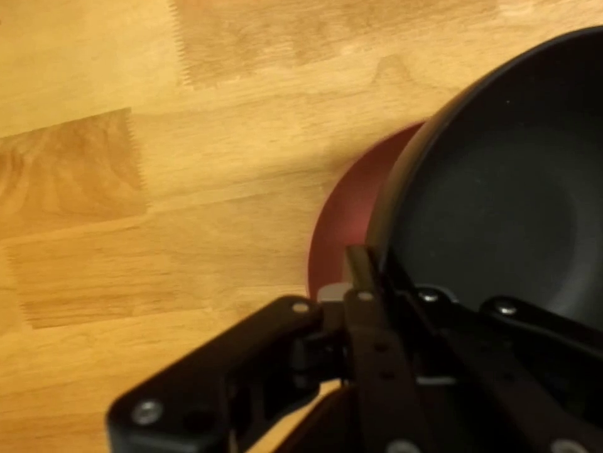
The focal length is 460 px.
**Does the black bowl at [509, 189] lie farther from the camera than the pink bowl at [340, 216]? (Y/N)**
N

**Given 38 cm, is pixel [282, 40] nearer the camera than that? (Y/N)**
Y

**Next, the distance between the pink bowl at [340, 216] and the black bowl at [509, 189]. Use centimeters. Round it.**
9 cm

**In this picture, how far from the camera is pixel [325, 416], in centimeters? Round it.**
9 cm

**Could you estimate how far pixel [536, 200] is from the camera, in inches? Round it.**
8 in

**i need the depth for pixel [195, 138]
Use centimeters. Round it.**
32 cm

